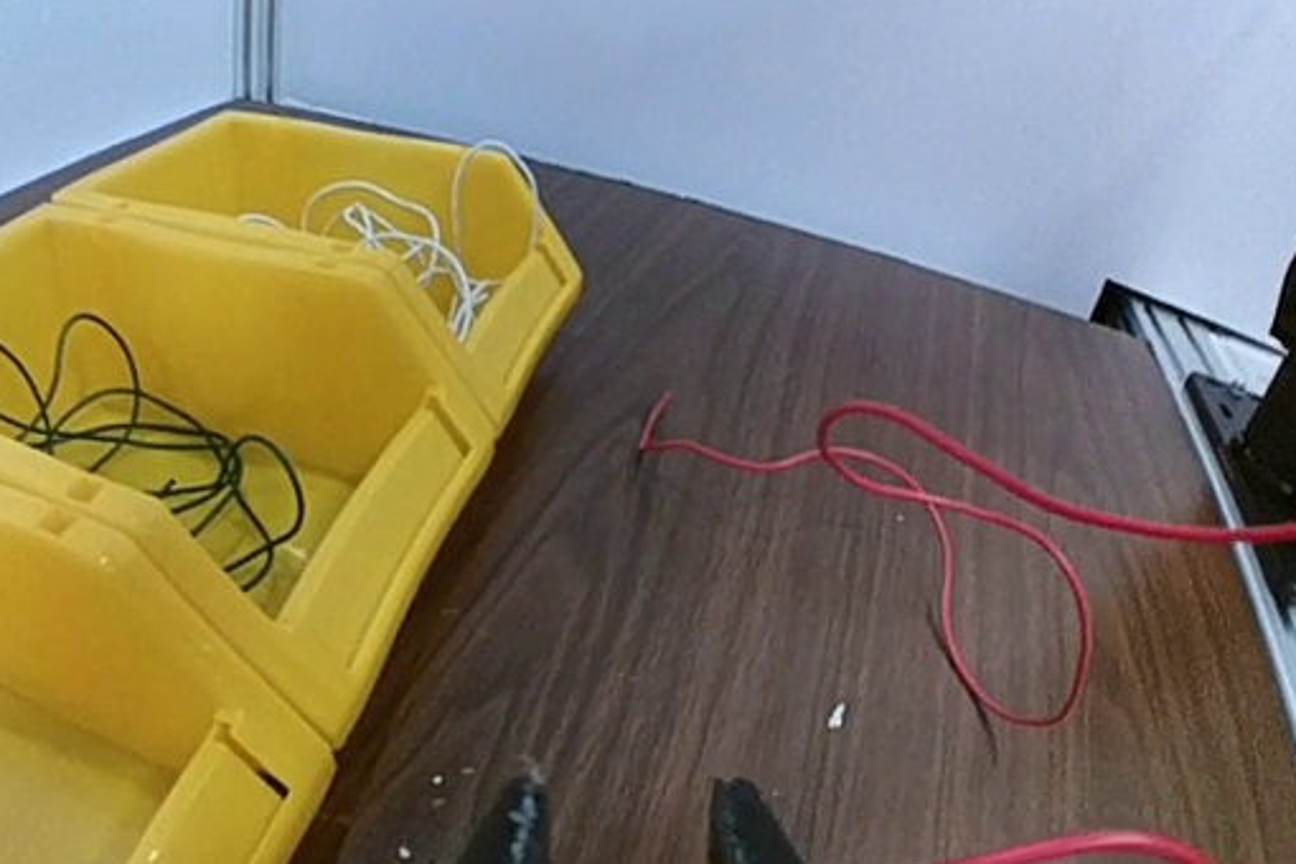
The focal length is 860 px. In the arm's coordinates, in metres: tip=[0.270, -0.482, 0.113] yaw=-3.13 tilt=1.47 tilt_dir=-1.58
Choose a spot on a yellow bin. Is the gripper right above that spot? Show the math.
Yellow bin: at (235, 163)
Spot straight below the gripper: below the image
Offset right in the image: about -0.176 m
Offset up in the image: about 0.294 m
Image right, in the arm's axes = (cos(yaw), sin(yaw)) = (cos(-3.13), sin(-3.13)) = (-1.000, -0.012)
Image up, in the arm's axes = (-sin(yaw), cos(yaw)) = (0.012, -1.000)
Move = offset right * image right + offset up * image up = -0.176 * (-1.000, -0.012) + 0.294 * (0.012, -1.000) = (0.180, -0.292) m
New position = tip + move = (0.270, -0.482) + (0.180, -0.292) = (0.450, -0.774) m
Length of the move = sqrt(0.180^2 + (-0.292)^2) = 0.343 m
Lined up (within 0.02 m)? 0.343 >= 0.02, so no
